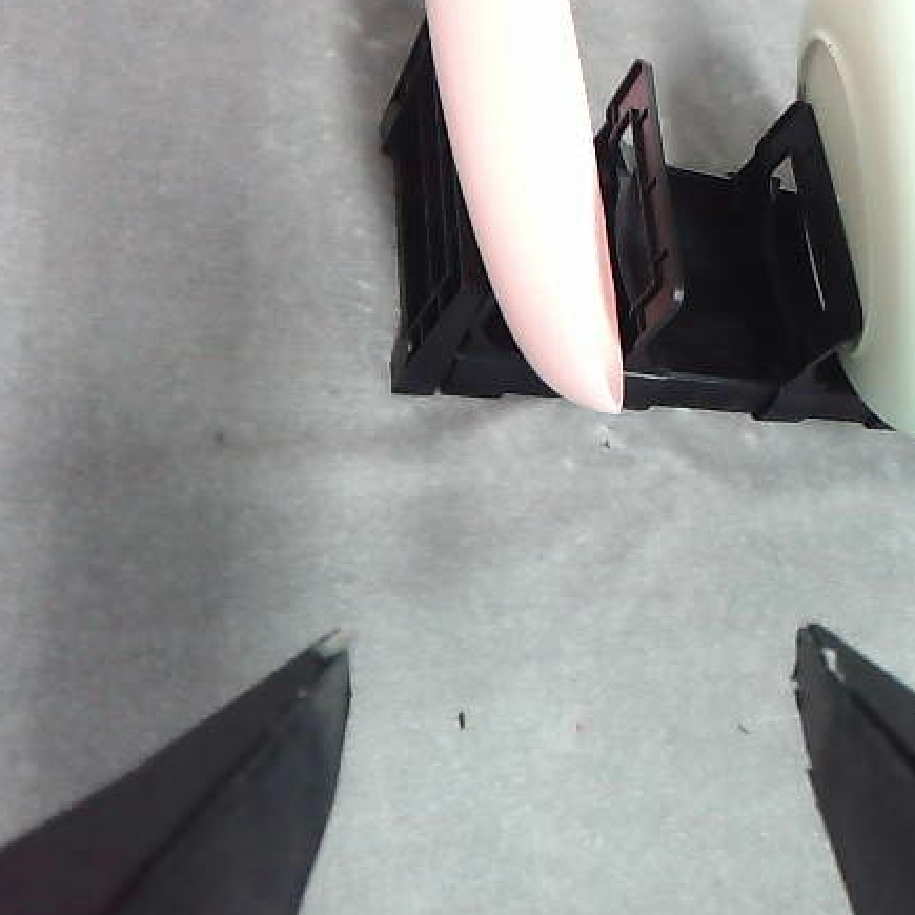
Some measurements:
Lining the jaws up with the pink plate @ <516, 135> requires a translation of 1.6 centimeters left and 5.6 centimeters up.
The fingertips would draw even with the rack @ <730, 282> after a forward move of 31.7 centimeters.
The z-distance from the camera to the pink plate @ <516, 135> is 24.4 centimeters.
The left/right displacement of the rack @ <730, 282> relative to the tool tip is 6.8 centimeters right.
